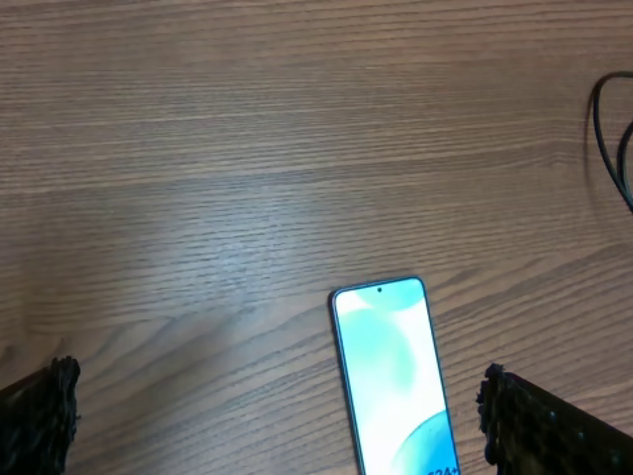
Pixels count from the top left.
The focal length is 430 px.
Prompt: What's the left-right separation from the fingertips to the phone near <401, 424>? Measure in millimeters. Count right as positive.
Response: +85

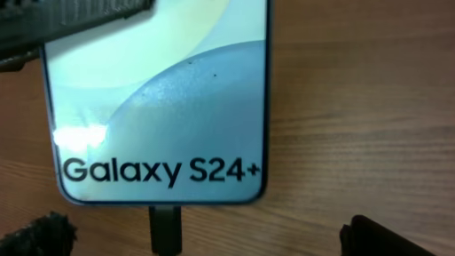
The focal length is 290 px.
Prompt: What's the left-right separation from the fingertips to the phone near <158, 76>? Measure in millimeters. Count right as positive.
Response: -16

